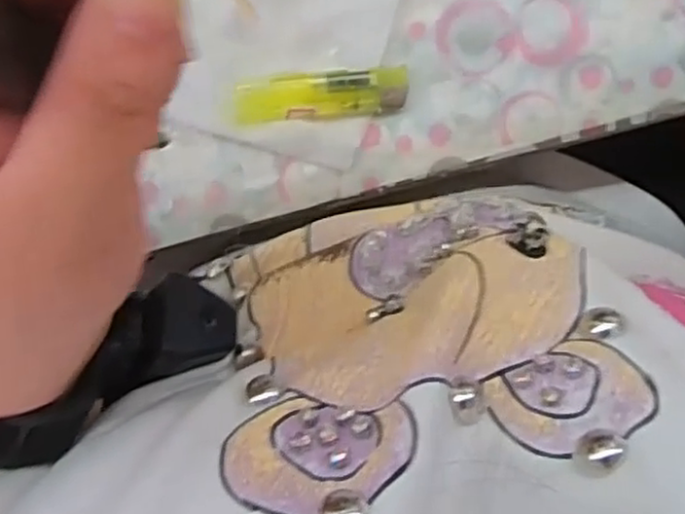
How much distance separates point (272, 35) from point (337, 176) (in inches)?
2.76

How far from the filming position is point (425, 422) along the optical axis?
0.203 metres

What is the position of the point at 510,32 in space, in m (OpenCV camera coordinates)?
(0.077, -0.103, 0.332)

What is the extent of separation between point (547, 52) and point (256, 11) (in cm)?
13.5

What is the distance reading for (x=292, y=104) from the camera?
0.326 m

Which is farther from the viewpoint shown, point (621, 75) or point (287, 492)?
point (621, 75)

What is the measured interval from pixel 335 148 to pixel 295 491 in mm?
180

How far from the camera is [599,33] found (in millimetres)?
332

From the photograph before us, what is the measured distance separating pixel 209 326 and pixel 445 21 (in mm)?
178

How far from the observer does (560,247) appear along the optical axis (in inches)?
10.14

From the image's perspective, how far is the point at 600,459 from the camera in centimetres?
20.6

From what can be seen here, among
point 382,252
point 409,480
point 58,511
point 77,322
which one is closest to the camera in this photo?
point 77,322

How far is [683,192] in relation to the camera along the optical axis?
0.492 metres

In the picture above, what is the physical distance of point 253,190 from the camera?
0.340m

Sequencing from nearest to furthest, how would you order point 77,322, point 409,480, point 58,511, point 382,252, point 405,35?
point 77,322 → point 409,480 → point 58,511 → point 382,252 → point 405,35

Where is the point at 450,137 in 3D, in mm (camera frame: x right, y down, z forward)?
(51, -56, 339)

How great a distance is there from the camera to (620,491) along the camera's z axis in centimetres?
19.6

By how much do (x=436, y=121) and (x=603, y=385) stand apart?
160 mm

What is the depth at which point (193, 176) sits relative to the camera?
331 mm

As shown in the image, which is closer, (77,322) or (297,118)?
(77,322)

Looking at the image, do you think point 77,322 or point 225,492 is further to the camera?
point 225,492

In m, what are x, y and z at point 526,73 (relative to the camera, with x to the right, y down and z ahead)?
(0.086, -0.086, 0.336)
